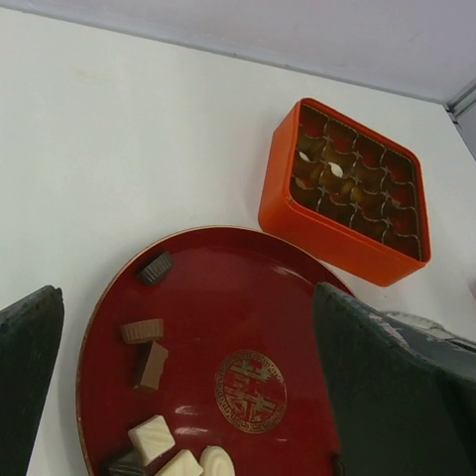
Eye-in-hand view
If someone looks at this photo as it is, which side, right or left, should they search for the orange box seen at column 341, row 205?
Right
If I nudge the gold emblem horizontally to decrease its separation from the gripper, does it move left or right?
Left
Which direction in the camera image, left or right, would you advise sending the gripper so it ends up farther from the gold emblem?
Left
